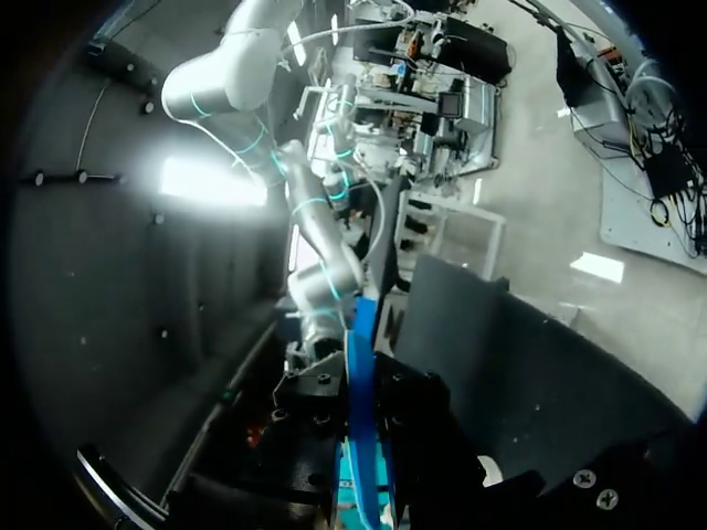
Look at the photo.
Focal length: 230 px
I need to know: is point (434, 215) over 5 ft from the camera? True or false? true
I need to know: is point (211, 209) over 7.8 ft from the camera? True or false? true
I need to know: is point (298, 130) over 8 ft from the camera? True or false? true
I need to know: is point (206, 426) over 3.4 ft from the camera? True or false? true
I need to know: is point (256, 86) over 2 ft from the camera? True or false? false
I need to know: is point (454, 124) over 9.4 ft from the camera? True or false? false
